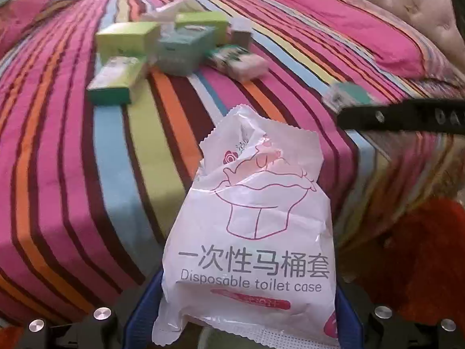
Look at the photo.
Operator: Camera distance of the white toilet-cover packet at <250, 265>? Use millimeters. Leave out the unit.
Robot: 85
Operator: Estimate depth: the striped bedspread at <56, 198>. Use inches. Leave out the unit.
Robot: 7
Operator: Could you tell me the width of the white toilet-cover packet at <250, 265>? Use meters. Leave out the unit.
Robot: 0.06
